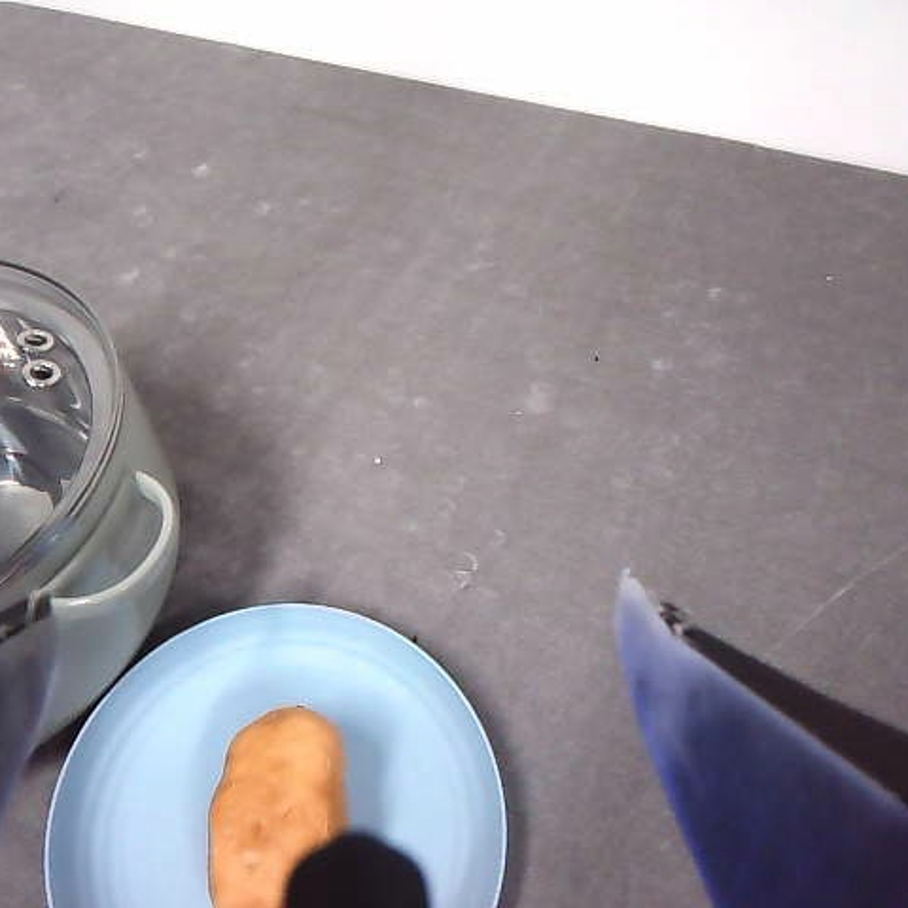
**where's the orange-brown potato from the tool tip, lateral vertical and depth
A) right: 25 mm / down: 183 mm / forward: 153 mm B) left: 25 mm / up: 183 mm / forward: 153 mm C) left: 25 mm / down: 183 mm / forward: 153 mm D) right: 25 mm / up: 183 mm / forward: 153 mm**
C

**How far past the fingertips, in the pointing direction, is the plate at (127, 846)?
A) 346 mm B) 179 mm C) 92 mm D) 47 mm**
B

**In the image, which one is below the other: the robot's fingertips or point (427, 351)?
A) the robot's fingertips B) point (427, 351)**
A

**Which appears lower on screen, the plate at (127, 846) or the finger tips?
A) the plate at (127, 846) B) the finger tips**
A

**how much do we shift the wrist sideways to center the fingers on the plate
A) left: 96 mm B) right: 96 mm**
A

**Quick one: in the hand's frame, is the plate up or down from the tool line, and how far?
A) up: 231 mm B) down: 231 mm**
B

